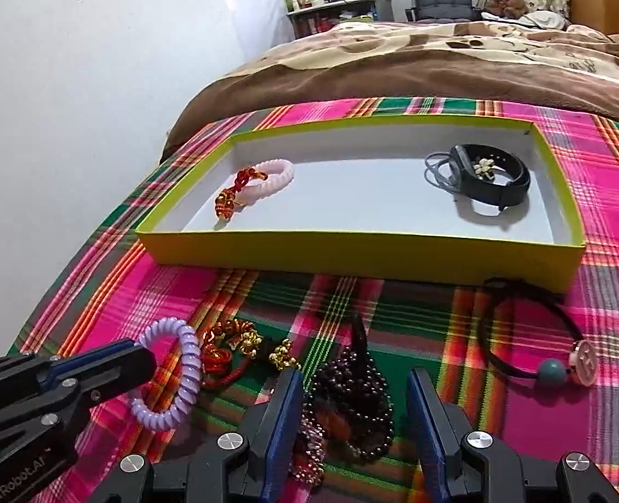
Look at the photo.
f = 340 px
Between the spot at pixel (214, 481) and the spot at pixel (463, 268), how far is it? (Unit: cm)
The segment joining the spot at pixel (463, 268) and the spot at pixel (214, 481) has a length of 13.5 cm.

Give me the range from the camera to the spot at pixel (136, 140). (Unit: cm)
The depth of the spot at pixel (136, 140) is 141.2 cm.

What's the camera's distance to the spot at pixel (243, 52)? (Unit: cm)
The distance from the camera to the spot at pixel (243, 52) comes out to 193.4 cm.

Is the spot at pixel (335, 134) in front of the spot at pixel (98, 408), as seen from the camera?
nope

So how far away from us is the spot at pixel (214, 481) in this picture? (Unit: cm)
By my estimate, the spot at pixel (214, 481) is 6.0 cm from the camera.

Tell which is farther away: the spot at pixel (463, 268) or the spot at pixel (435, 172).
From the camera's viewpoint, the farther of the spot at pixel (463, 268) and the spot at pixel (435, 172) is the spot at pixel (435, 172).

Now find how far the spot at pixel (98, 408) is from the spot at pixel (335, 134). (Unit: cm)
The vector from the spot at pixel (335, 134) to the spot at pixel (98, 408) has a length of 27.6 cm.

